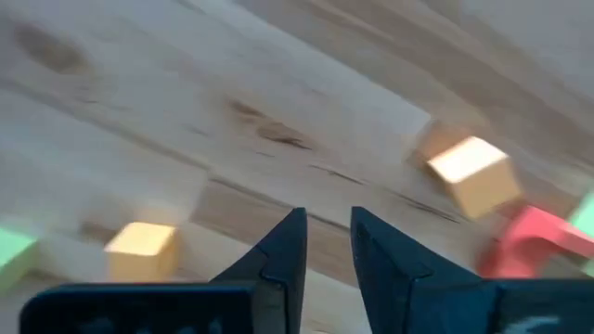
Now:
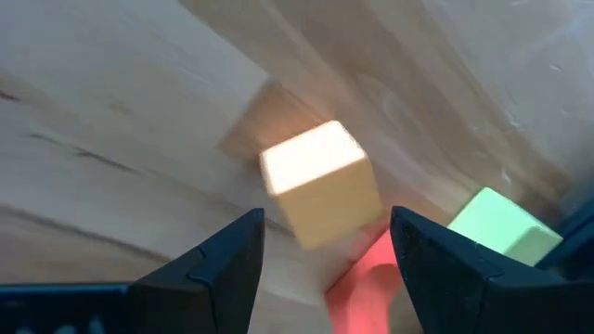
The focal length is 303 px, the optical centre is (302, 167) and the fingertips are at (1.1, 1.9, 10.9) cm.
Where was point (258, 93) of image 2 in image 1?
[426, 128]
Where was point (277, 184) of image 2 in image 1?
[448, 177]
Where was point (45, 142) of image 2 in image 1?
[316, 169]
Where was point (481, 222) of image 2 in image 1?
out of view
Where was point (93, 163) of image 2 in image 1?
[337, 179]
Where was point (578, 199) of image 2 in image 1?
out of view
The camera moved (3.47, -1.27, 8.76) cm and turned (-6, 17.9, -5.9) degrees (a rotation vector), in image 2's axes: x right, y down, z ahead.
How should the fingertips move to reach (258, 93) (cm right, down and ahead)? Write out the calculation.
In image 1: (426, 128)
Lens distortion: small
With the camera's turn undone = (426, 128) rotated by (6, -17.9, 5.9) degrees = (331, 107)
Disparity in x = 331 - 258 = 73 px
Pixels from centre = 331 - 302 = 29 px
Depth = (focal length * move right - pixels from centre * move ahead) / disparity = (303 * 3.47 - 29 * 8.76) / 73 = (1051.41 - 254.04) / 73 = 797.37 / 73 = 10.9 cm
Right of the camera = (x - centre x) * depth / focal length = (258 - 302) * 10.9 / 303 = -1.6 cm
Down from the camera = (y - centre y) * depth / focal length = (93 - 167) * 10.9 / 303 = -2.7 cm
Offset = (right, down, depth) - fingertips = (-1.6, -2.7, 10.9) - (1.1, 1.9, 10.9) = (-2.7, -4.6, 0.0) cm
Is that point where the fingertips would close? no
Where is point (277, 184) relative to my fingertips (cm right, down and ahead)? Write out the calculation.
In image 1: (448, 177)
Lens distortion: small
With the camera's turn undone = (448, 177) rotated by (6, -17.9, 5.9) degrees = (344, 155)
Disparity in x = 344 - 277 = 67 px
Pixels from centre = 344 - 302 = 42 px
Depth = (focal length * move right - pixels from centre * move ahead) / disparity = (303 * 3.47 - 42 * 8.76) / 67 = (1051.41 - 367.92) / 67 = 683.49 / 67 = 10.2 cm
Right of the camera = (x - centre x) * depth / focal length = (277 - 302) * 10.2 / 303 = -0.8 cm
Down from the camera = (y - centre y) * depth / focal length = (184 - 167) * 10.2 / 303 = 0.6 cm
Offset = (right, down, depth) - fingertips = (-0.8, 0.6, 10.2) - (1.1, 1.9, 10.9) = (-1.9, -1.3, -0.7) cm
Is that point where the fingertips would close? maybe
